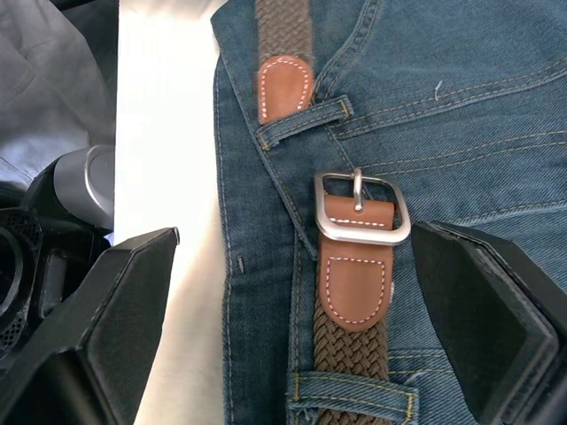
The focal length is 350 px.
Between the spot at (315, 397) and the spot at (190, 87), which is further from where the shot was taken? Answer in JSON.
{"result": "spot at (190, 87)"}
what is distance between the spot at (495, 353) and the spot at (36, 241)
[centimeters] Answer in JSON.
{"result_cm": 29.2}
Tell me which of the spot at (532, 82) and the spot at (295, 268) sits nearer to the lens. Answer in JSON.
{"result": "spot at (295, 268)"}
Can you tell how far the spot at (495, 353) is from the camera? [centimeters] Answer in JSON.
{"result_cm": 6.4}
